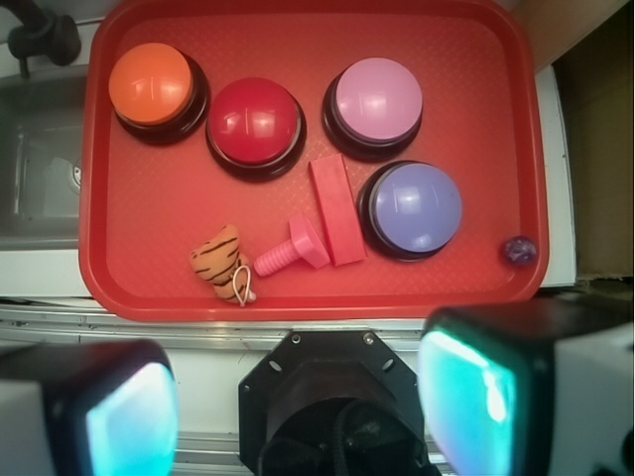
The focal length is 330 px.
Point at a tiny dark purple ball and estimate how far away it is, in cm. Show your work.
Position in the image: (518, 250)
Opposite edges: (503, 251), (537, 251)
Size in the image = 537 - 503 = 34 px
True size: about 2.8 cm
Distance from the camera = focal length * true size / size in the image = 330 * 2.8 / 34 = 27.2 cm
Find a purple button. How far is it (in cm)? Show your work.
Position in the image: (416, 206)
Opposite edges: (381, 173), (445, 244)
Size in the image = sqrt((445 - 381)^2 + (244 - 173)^2) = 96 px
True size: about 7.7 cm
Distance from the camera = focal length * true size / size in the image = 330 * 7.7 / 96 = 26.5 cm
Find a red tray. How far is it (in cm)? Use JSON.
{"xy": [299, 305], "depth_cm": 28.4}
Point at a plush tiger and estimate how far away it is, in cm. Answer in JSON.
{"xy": [220, 262], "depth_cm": 27.7}
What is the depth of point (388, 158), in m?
0.291
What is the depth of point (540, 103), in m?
0.304
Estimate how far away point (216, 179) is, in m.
0.300
